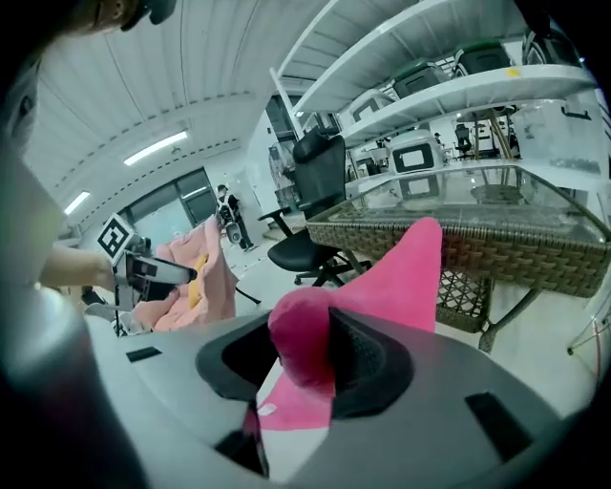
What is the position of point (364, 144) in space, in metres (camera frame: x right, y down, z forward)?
(0.584, -0.970, 1.233)

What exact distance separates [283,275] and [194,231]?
3.187ft

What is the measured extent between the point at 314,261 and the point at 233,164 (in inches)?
167.33

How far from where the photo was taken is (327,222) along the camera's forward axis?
35.8cm

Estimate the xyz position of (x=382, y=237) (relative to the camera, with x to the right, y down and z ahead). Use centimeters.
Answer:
(13.0, -0.6, 22.8)

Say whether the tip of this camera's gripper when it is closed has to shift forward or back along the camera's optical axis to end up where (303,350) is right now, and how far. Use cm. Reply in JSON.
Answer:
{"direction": "back", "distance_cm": 2.7}

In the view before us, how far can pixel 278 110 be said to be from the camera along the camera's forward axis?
13.892 ft

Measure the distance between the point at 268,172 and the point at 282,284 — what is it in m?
3.801

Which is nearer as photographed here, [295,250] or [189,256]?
[295,250]

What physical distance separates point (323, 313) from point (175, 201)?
4.873m

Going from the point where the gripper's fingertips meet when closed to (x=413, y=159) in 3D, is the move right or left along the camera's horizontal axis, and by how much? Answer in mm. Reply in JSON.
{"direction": "right", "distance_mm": 636}

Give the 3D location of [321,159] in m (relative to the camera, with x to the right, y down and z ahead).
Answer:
(0.105, -0.568, 0.915)

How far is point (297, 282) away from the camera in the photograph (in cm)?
128.5

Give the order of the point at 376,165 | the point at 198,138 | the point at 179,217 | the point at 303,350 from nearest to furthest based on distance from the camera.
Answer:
the point at 303,350
the point at 376,165
the point at 198,138
the point at 179,217

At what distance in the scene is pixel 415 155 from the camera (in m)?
0.637

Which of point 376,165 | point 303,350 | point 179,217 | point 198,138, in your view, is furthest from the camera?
point 179,217

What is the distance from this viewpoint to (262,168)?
3966mm

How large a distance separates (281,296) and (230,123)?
381.5 centimetres

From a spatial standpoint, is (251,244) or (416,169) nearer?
(416,169)

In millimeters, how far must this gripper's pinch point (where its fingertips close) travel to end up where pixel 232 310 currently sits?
901

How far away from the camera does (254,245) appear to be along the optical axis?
3153mm

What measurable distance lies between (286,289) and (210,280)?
76.1cm

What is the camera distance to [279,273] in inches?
63.50

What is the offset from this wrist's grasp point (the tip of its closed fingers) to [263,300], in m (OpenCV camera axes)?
(-0.386, 0.501, 1.153)

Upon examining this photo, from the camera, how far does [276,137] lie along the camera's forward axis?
13.508ft

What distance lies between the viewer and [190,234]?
101.0cm

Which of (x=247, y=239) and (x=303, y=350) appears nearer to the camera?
(x=303, y=350)
